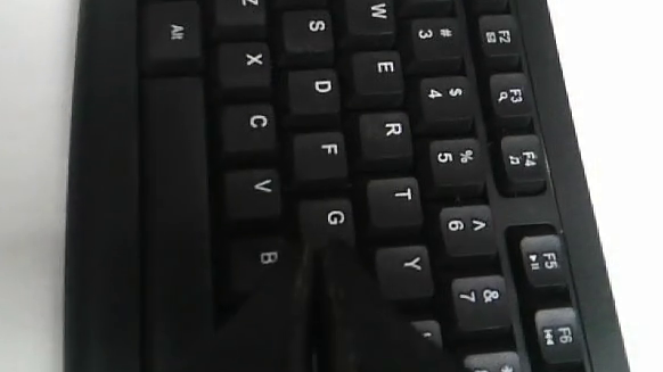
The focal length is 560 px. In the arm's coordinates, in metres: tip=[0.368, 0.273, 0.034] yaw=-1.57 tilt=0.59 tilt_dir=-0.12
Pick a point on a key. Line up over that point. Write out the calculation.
Key: pixel (171, 23)
Spot straight below the gripper: (304, 306)
Error right in the picture ≈ -0.039 m
Error up in the picture ≈ 0.079 m
Picture right, in the arm's axes = (cos(yaw), sin(yaw)) = (cos(-1.57), sin(-1.57)) = (0.001, -1.000)
Picture up, in the arm's axes = (-sin(yaw), cos(yaw)) = (1.000, 0.001)
Move = error right × picture right + error up × picture up = -0.039 × (0.001, -1.000) + 0.079 × (1.000, 0.001) = (0.079, 0.039) m
Goal = tip + move = (0.368, 0.273) + (0.079, 0.039) = (0.447, 0.312) m
Length of the move = √(0.079² + 0.039²) = 0.088 m
Already lined up (within 0.02 m)? 0.088 ≥ 0.02, so no
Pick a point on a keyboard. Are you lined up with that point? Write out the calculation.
Keyboard: pixel (313, 74)
Spot straight below the gripper: (304, 306)
Error right in the picture ≈ 0.002 m
Error up in the picture ≈ 0.064 m
Picture right, in the arm's axes = (cos(yaw), sin(yaw)) = (cos(-1.57), sin(-1.57)) = (0.001, -1.000)
Picture up, in the arm's axes = (-sin(yaw), cos(yaw)) = (1.000, 0.001)
Move = error right × picture right + error up × picture up = 0.002 × (0.001, -1.000) + 0.064 × (1.000, 0.001) = (0.064, -0.002) m
Goal = tip + move = (0.368, 0.273) + (0.064, -0.002) = (0.432, 0.271) m
Length of the move = √(0.064² + (-0.002)²) = 0.064 m
Lined up (within 0.02 m)? 0.064 ≥ 0.02, so no
